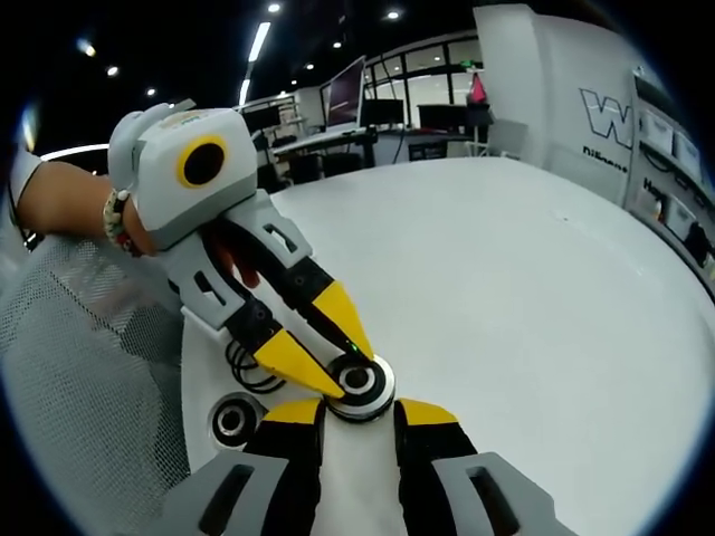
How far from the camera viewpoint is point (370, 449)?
107mm

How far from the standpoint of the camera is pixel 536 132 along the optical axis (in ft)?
4.195

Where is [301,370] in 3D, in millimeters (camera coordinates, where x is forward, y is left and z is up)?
(107, 29, -42)

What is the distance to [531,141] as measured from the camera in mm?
1368

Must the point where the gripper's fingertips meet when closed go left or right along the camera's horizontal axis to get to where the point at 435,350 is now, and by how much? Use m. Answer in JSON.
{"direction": "right", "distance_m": 0.048}

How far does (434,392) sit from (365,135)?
2.198 ft

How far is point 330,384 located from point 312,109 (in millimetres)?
5854

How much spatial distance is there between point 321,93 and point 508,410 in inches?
236.62

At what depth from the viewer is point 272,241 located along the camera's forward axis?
0.411 feet

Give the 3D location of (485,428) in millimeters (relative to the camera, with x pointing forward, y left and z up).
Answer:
(105, -73, -84)

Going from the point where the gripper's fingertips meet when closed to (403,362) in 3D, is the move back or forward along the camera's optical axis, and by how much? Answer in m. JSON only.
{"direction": "forward", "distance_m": 0.025}

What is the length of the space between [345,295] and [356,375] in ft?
0.149

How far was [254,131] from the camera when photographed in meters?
2.679

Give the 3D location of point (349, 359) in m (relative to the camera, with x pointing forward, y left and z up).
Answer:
(0.134, 0.007, -0.044)

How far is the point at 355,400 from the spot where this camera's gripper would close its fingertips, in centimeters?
1.3

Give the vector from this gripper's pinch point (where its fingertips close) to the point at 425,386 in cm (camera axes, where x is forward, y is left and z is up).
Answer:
(0.9, -3.6, -0.3)

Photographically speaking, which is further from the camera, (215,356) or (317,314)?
(215,356)

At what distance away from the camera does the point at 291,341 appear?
0.110 metres

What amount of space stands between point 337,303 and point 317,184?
47.2 centimetres

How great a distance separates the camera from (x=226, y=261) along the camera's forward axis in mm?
142

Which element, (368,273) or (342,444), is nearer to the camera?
(342,444)

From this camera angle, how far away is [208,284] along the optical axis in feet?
0.350

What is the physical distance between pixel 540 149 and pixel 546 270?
2082 mm

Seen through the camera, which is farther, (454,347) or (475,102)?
(475,102)

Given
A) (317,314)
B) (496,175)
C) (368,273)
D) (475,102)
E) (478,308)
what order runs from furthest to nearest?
(475,102), (496,175), (368,273), (478,308), (317,314)

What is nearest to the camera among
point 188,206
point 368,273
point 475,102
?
point 188,206

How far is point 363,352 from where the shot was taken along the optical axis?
0.126 metres
